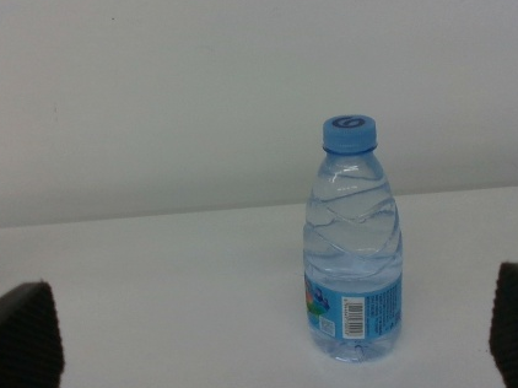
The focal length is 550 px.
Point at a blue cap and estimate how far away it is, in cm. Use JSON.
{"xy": [347, 129], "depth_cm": 31.2}
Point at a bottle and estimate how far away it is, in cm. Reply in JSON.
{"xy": [352, 258], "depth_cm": 33.2}
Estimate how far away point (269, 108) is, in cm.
61.5
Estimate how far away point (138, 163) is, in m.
0.64
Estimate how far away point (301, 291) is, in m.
0.45
